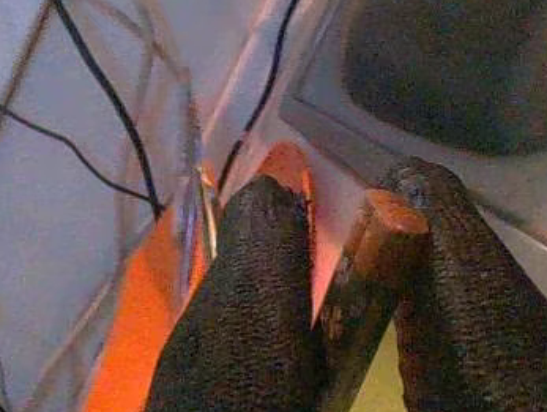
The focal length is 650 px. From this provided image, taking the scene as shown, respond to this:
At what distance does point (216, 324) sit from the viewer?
6.8cm

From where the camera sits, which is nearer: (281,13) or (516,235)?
(516,235)

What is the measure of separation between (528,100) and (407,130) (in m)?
0.190

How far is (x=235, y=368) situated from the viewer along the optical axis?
6.4 centimetres

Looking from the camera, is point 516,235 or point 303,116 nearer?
point 516,235

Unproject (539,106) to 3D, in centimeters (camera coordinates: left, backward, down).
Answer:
(-19.2, -44.1, -7.1)

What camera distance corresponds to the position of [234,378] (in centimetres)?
6.3

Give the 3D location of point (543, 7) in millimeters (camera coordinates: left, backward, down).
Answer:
(-205, -459, -150)

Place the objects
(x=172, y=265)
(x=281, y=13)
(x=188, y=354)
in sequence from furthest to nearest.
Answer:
(x=281, y=13)
(x=172, y=265)
(x=188, y=354)

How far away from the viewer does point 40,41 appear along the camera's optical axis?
0.490m

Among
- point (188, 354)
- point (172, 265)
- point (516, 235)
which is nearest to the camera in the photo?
point (188, 354)

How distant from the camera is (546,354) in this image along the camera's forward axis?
0.064 meters

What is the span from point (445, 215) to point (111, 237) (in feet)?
1.613

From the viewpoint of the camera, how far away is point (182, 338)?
69 mm

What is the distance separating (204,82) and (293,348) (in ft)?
1.590

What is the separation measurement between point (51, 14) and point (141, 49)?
0.238 ft

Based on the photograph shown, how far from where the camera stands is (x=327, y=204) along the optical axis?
351 mm

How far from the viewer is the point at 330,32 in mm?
456

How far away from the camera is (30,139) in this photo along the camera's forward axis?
510 millimetres

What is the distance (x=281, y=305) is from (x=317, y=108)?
1.177 ft

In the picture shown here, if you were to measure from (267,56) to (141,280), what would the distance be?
21.8 centimetres

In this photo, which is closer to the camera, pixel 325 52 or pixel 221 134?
pixel 325 52

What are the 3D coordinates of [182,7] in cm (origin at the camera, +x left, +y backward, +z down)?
(7.4, -50.5, -16.1)
